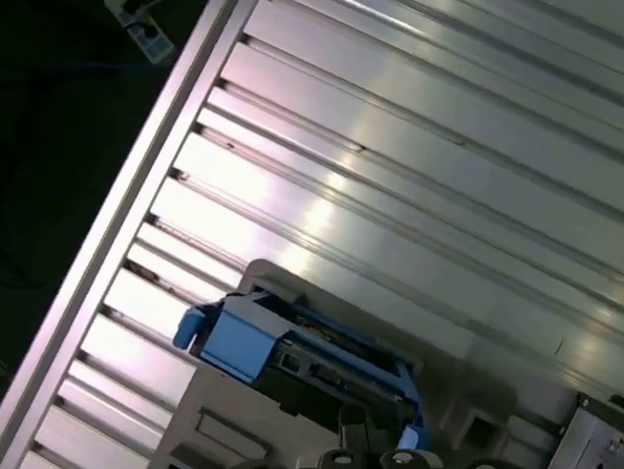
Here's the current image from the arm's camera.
Query: Q: distance between the spot at (x=81, y=432) and the spot at (x=289, y=129) in cm?
Result: Roughly 28.5 cm in a straight line.
Query: How far are the spot at (x=279, y=453) and the spot at (x=244, y=132) from each other in cm?
Result: 24.4 cm
Query: How far apart are the spot at (x=557, y=307) and the spot at (x=79, y=65) in real space, point to point in cm?
Result: About 123.6 cm, straight-line.
